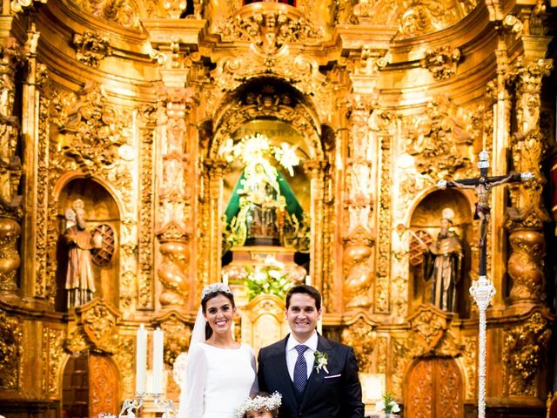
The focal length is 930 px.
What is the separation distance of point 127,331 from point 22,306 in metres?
3.00

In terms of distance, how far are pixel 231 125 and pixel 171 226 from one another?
9.27 ft

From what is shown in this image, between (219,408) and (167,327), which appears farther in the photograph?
(167,327)

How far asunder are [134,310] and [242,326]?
204 centimetres

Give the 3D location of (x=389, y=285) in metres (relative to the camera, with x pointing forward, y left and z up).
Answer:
(16.44, -1.96, -1.34)

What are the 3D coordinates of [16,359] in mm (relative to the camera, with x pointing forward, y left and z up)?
(13125, 3700, -2117)

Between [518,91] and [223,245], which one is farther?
[223,245]

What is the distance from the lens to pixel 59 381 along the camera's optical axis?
1473 centimetres

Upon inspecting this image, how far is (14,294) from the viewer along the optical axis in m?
13.1

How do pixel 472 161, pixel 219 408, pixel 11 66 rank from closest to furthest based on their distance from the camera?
pixel 219 408
pixel 11 66
pixel 472 161

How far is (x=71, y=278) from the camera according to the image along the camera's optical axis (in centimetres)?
1546

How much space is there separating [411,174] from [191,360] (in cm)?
1114

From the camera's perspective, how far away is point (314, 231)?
17078 millimetres

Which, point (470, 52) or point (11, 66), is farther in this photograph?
point (470, 52)

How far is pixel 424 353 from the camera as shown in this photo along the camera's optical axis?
15.6 meters

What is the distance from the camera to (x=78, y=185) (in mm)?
16266

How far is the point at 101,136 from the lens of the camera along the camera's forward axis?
16.0 metres

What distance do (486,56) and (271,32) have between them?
12.6 ft

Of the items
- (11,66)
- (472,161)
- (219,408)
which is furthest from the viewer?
(472,161)

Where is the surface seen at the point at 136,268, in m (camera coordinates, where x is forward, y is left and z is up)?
(16.30, 2.49, -1.04)

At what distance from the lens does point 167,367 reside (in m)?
15.3

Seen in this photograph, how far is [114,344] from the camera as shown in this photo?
51.2 feet

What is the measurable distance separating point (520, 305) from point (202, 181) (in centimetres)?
633
